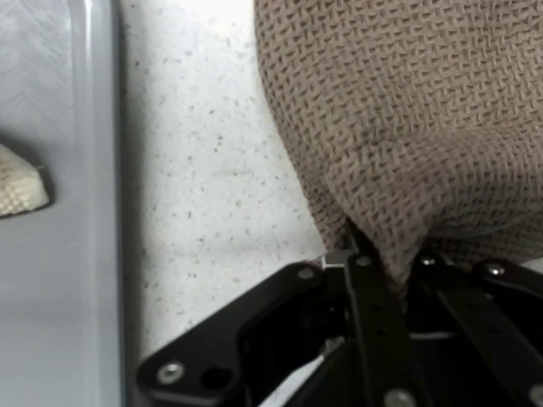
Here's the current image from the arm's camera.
camera to the spot at column 541, row 101 distance pls
Give it in inches. Roughly is fine. Leave out the unit. Answer: 6
distance camera the spot at column 353, row 194
Give it in inches. Roughly is fine. Leave out the unit. Answer: 5
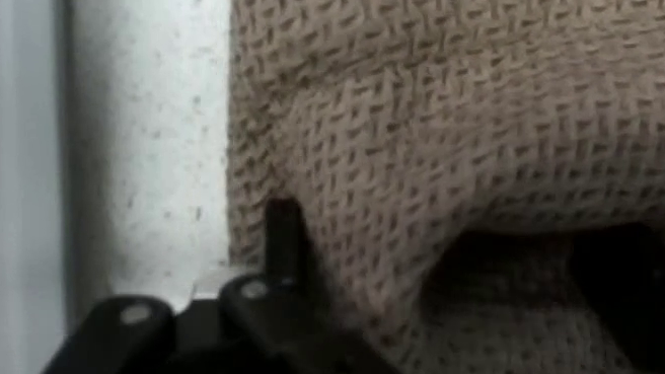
camera to the spot at column 436, row 334 distance pls
Give it in inches. Roughly is fine. Leave out the unit. Answer: 6
distance camera the spot at column 91, row 213
Give it in inches. Roughly is fine. Leave out the unit. Answer: 7
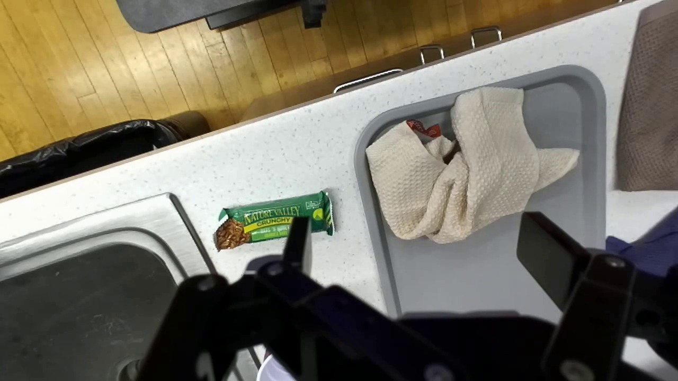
camera to the spot at column 612, row 260 distance pls
Give it in inches. Roughly is fine. Leave out the unit. Answer: 4
distance camera the spot at column 618, row 73
Give it in inches. Roughly is fine. Leave out the unit. Answer: 18
